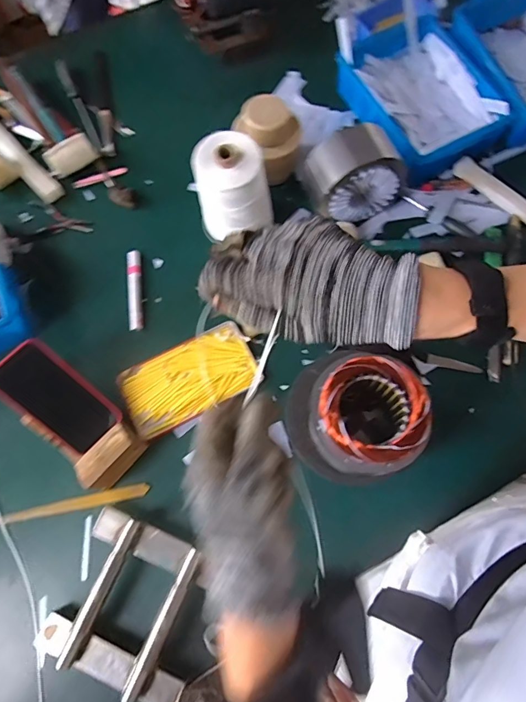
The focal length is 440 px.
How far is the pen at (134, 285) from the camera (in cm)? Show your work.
Opposite edges: (133, 250), (136, 330)
Actual span parallel to the image plane: about 13.3 cm
Span in pixels = sqrt((136 - 133)^2 + (330 - 250)^2) = 80 px
Distance = focal length * actual span / span in pixels = 440 * 13.3 / 80 = 73.2 cm
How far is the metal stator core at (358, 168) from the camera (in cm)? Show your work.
Opposite edges: (309, 199), (398, 153)
Actual span parallel to the image plane: about 16.4 cm
Span in pixels = sqrt((398 - 309)^2 + (199 - 153)^2) = 100 px
Distance = focal length * actual span / span in pixels = 440 * 16.4 / 100 = 72.2 cm
